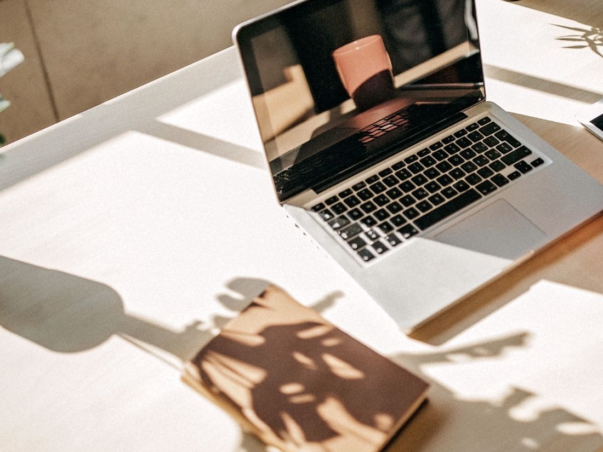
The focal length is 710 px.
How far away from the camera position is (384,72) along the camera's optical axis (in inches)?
39.9

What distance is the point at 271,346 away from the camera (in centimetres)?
86

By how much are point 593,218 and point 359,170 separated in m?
0.34

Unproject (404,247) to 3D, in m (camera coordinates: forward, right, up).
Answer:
(0.94, 0.14, -0.03)

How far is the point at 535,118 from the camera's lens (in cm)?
111

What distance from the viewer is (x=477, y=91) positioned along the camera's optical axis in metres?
1.10

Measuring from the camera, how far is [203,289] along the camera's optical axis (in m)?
0.96

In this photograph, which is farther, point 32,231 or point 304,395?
point 32,231

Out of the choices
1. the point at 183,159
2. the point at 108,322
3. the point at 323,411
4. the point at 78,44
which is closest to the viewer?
the point at 323,411

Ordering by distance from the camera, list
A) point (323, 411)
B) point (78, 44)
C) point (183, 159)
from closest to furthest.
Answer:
point (323, 411) < point (183, 159) < point (78, 44)

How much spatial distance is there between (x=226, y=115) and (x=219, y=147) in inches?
2.8

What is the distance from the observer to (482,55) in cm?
123

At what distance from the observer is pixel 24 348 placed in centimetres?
92

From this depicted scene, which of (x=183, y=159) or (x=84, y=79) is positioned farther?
(x=84, y=79)

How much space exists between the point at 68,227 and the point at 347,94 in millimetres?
438

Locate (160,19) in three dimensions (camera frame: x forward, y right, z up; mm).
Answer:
(2037, -387, 574)

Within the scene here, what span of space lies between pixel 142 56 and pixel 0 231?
45.3 inches

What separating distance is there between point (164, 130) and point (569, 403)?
0.73 metres

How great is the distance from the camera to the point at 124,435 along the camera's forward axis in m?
0.84

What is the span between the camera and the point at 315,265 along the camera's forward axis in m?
0.97

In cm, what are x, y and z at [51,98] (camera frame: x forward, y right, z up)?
(200, -67, 34)

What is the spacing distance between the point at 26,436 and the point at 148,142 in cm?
49

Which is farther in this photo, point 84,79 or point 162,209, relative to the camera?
point 84,79
